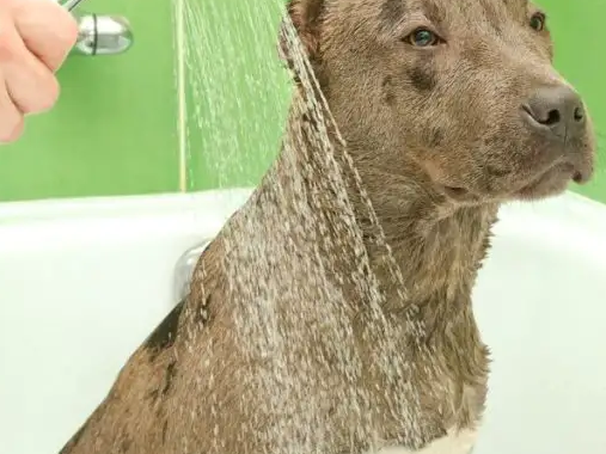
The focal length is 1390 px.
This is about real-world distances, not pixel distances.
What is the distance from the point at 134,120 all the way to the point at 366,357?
1.17 m

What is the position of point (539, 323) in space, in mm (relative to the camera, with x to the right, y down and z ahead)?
(361, 147, 2100)

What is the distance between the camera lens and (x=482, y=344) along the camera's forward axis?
4.90 ft

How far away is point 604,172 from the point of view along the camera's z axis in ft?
7.66

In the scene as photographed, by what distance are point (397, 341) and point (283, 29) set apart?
1.20 feet

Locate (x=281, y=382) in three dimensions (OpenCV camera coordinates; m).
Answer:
(-0.02, 0.15, 1.35)

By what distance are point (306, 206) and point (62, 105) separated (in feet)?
3.53

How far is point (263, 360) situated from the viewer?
1362 mm

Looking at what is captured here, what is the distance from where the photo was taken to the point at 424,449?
137 centimetres

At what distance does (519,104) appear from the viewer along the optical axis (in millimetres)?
1322

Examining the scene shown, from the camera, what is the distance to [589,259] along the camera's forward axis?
2.00m

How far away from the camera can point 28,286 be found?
217cm

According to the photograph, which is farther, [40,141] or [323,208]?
[40,141]

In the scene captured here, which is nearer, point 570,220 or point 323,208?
point 323,208

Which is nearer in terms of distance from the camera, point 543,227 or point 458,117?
point 458,117

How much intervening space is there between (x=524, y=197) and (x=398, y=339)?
0.66 feet

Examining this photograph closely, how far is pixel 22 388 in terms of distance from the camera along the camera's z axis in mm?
2115

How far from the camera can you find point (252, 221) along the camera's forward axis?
1.45 m

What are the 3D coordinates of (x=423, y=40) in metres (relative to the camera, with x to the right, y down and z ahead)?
(0.13, -0.19, 1.44)

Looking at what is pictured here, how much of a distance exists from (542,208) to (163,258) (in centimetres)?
63

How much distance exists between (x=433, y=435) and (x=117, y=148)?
123 cm
